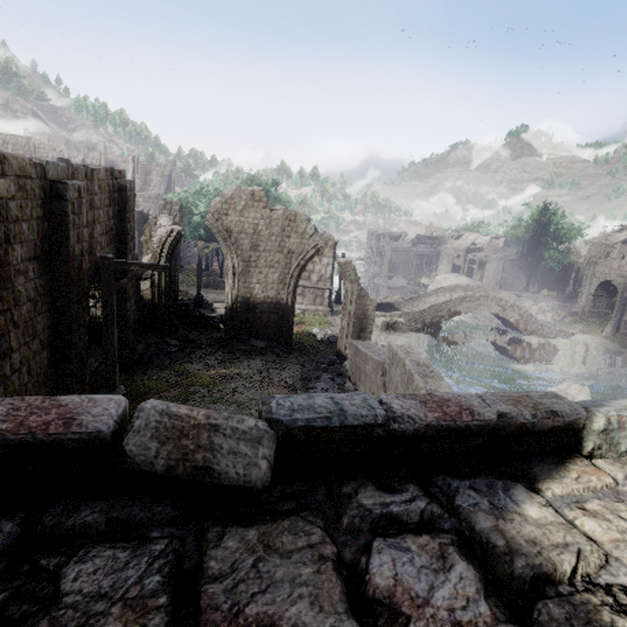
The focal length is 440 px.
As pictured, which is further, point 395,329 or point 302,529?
point 395,329

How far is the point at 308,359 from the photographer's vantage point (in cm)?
2204

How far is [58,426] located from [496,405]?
1922mm

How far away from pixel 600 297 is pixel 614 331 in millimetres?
6621

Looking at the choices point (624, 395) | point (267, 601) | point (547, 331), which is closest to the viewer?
point (267, 601)

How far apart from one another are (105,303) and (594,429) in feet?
38.2

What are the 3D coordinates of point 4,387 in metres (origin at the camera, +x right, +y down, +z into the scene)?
(-5.77, 1.42, 8.88)

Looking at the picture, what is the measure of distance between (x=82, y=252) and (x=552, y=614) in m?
12.8

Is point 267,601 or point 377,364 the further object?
point 377,364

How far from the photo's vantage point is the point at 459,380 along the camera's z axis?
29.2 m

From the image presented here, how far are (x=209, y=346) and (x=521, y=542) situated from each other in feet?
70.1

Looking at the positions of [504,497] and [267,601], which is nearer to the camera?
[267,601]

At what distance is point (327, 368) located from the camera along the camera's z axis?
19.9 metres

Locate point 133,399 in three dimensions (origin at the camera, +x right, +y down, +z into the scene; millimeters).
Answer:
(-5789, 2846, 14853)

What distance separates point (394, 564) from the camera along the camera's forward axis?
4.70ft

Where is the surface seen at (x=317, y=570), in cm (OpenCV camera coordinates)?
(2, 84, 140)

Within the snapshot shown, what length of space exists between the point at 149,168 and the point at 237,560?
7333 centimetres

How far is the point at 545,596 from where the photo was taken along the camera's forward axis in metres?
1.33

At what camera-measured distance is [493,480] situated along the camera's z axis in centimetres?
195

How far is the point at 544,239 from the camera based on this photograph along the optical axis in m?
59.5

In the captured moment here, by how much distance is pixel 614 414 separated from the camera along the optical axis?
2189 millimetres

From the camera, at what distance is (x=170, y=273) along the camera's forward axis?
21554 mm

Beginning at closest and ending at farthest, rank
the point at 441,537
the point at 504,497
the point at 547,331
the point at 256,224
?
the point at 441,537, the point at 504,497, the point at 256,224, the point at 547,331
